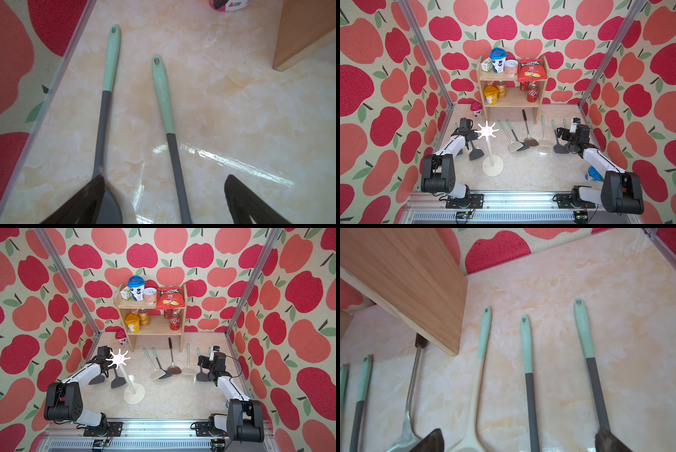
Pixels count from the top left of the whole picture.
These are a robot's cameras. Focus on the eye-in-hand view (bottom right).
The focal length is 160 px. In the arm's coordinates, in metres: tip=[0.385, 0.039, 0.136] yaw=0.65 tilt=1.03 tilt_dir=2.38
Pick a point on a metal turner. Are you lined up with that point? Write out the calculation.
Metal turner: pixel (409, 426)
Going straight down, the gripper lands at: (543, 444)
Error right in the picture ≈ -0.216 m
Error up in the picture ≈ 0.023 m
Picture right, in the arm's axes = (cos(yaw), sin(yaw)) = (cos(0.65), sin(0.65)) = (0.796, 0.605)
Picture up, in the arm's axes = (-sin(yaw), cos(yaw)) = (-0.605, 0.796)
Move = error right × picture right + error up × picture up = -0.216 × (0.796, 0.605) + 0.023 × (-0.605, 0.796) = (-0.186, -0.112) m
New position = tip + move = (0.385, 0.039) + (-0.186, -0.112) = (0.199, -0.073) m
Distance to move = √((-0.186)² + (-0.112)²) = 0.217 m
Lined up (within 0.02 m)? 0.217 ≥ 0.02, so no
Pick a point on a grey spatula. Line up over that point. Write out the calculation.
Grey spatula: pixel (530, 407)
Going straight down, the gripper lands at: (543, 444)
Error right in the picture ≈ -0.012 m
Error up in the picture ≈ 0.040 m
Picture right, in the arm's axes = (cos(yaw), sin(yaw)) = (cos(0.65), sin(0.65)) = (0.796, 0.605)
Picture up, in the arm's axes = (-sin(yaw), cos(yaw)) = (-0.605, 0.796)
Move = error right × picture right + error up × picture up = -0.012 × (0.796, 0.605) + 0.040 × (-0.605, 0.796) = (-0.034, 0.025) m
New position = tip + move = (0.385, 0.039) + (-0.034, 0.025) = (0.351, 0.064) m
Distance to move = √((-0.034)² + 0.025²) = 0.042 m
Lined up to begin with (within 0.02 m)? 0.042 ≥ 0.02, so no
